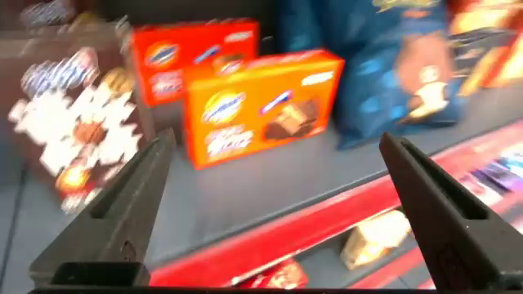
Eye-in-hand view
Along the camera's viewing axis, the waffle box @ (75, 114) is one hundred ninety-four millimetres out.
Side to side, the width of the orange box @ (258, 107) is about one hundred six millimetres.
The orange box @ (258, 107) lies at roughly two hundred eighty-six millimetres from the camera.
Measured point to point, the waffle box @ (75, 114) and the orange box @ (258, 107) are one hundred sixty-three millimetres apart.
